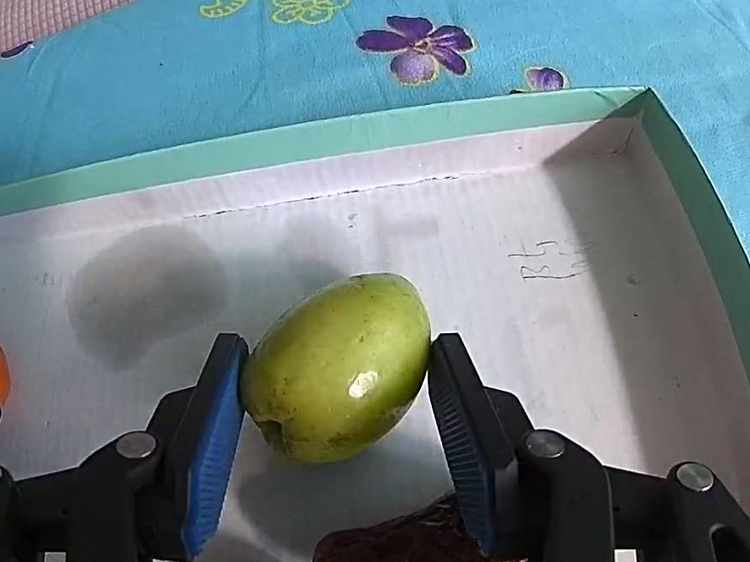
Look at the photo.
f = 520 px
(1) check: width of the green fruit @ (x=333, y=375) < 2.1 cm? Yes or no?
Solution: no
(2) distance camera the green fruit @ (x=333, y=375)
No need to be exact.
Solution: 10 cm
